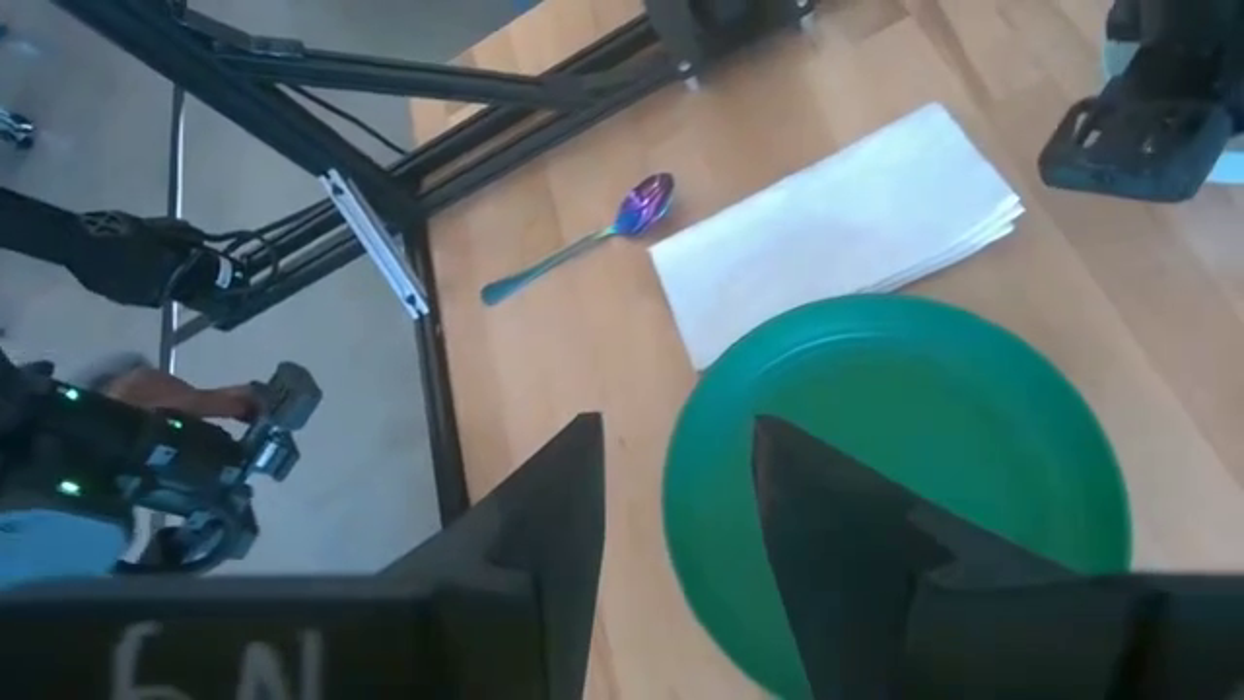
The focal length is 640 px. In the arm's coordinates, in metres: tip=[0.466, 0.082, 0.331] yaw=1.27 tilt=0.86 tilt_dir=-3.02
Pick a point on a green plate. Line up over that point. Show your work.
Green plate: pixel (914, 448)
Where the gripper would land: (873, 574)
Error right in the image ≈ 0.035 m
Error up in the image ≈ 0.072 m
Image right, in the arm's axes = (cos(yaw), sin(yaw)) = (cos(1.27), sin(1.27)) = (0.296, 0.955)
Image up, in the arm's axes = (-sin(yaw), cos(yaw)) = (-0.955, 0.296)
Move = error right × image right + error up × image up = 0.035 × (0.296, 0.955) + 0.072 × (-0.955, 0.296) = (-0.058, 0.055) m
Goal = tip + move = (0.466, 0.082) + (-0.058, 0.055) = (0.408, 0.137) m
Distance to move = √((-0.058)² + 0.055²) = 0.080 m
Lined up to begin with (within 0.02 m)? 0.080 ≥ 0.02, so no
